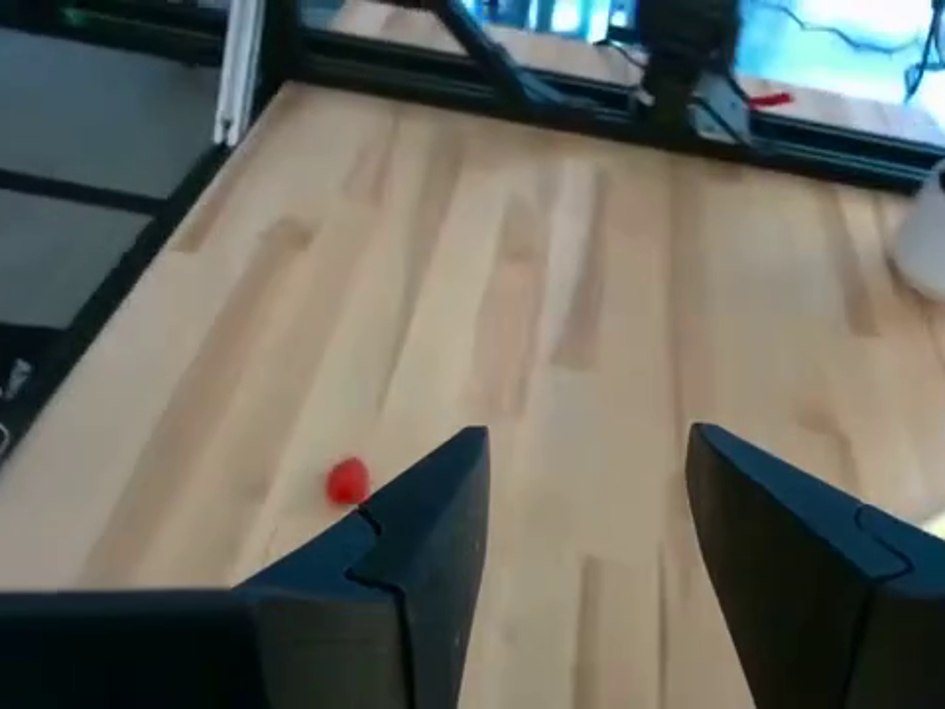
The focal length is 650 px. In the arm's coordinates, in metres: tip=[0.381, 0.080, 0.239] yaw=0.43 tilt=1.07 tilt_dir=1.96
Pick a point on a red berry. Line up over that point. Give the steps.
Red berry: pixel (345, 475)
Spot straight below the gripper: below the picture
Gap right in the picture ≈ -0.104 m
Gap up in the picture ≈ 0.123 m
Picture right, in the arm's axes = (cos(yaw), sin(yaw)) = (cos(0.43), sin(0.43)) = (0.909, 0.417)
Picture up, in the arm's axes = (-sin(yaw), cos(yaw)) = (-0.417, 0.909)
Move = gap right · picture right + gap up · picture up = -0.104 · (0.909, 0.417) + 0.123 · (-0.417, 0.909) = (-0.146, 0.068) m
New position = tip + move = (0.381, 0.080) + (-0.146, 0.068) = (0.235, 0.148) m
Distance to move = √((-0.146)² + 0.068²) = 0.161 m
Already lined up (within 0.02 m)? 0.161 ≥ 0.02, so no
